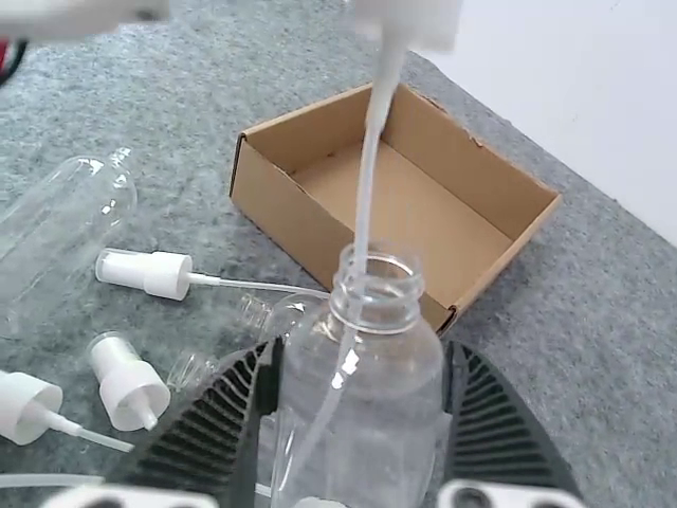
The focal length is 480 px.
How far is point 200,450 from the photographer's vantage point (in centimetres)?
8.9

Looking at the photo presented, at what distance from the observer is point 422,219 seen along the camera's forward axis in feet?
1.044

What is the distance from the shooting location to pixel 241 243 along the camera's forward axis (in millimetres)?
280

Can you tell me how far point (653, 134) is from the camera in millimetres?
363

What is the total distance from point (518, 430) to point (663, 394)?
247 millimetres

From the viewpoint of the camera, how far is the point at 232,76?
0.382 m

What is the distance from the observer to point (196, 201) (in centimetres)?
29.4

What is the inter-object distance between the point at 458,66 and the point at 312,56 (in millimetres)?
136

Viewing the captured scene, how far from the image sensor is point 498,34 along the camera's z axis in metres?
0.414

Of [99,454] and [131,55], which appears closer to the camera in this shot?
[99,454]

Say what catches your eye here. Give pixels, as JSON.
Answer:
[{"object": "clear plastic bottle", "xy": [365, 386]}]

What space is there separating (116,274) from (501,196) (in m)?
0.234

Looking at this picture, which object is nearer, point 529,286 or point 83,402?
point 83,402

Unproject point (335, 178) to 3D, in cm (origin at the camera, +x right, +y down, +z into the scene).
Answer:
(0.1, -5.1, 32.8)

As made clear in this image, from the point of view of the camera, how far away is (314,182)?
321 millimetres

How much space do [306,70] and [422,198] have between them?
6.62 inches

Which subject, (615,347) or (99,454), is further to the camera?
(615,347)

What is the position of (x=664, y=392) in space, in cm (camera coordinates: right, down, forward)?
(19.3, 8.2, 28.0)
